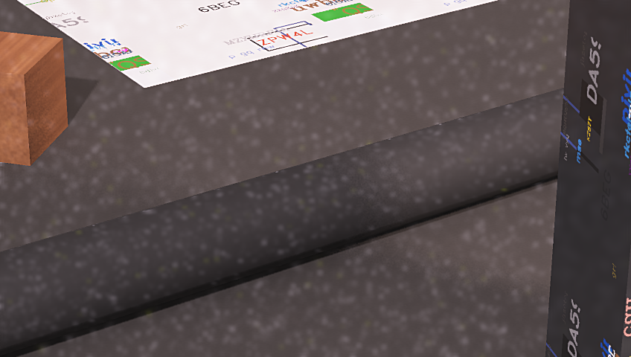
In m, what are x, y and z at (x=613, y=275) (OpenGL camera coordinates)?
(0.062, -0.020, -0.384)

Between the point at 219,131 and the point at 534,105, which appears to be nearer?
the point at 534,105

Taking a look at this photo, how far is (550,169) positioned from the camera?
541 millimetres

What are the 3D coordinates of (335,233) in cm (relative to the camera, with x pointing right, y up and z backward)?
(0.5, -1.5, -50.1)

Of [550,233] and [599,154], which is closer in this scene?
[599,154]

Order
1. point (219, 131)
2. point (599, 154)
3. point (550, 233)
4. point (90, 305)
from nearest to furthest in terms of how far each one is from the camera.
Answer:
point (599, 154) → point (90, 305) → point (550, 233) → point (219, 131)

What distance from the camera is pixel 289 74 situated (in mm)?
627

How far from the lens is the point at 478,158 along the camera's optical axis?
52.4 cm

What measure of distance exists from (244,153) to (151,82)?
6.3 cm

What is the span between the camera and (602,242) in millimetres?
387

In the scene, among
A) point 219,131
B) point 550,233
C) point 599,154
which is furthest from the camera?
point 219,131

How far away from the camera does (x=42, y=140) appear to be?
0.569m

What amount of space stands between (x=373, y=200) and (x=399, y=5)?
0.632ft

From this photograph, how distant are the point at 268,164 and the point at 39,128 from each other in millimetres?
71

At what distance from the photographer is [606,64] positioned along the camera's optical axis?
1.227ft

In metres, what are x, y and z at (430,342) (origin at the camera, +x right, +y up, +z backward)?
(0.029, -0.042, -0.471)

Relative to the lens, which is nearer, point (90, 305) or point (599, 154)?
point (599, 154)

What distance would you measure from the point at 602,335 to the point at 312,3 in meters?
0.315

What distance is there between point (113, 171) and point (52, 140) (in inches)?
1.15

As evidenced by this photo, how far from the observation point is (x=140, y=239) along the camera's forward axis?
0.471 m

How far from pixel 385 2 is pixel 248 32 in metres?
0.058

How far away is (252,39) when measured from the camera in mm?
654

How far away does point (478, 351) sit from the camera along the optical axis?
18.41 inches
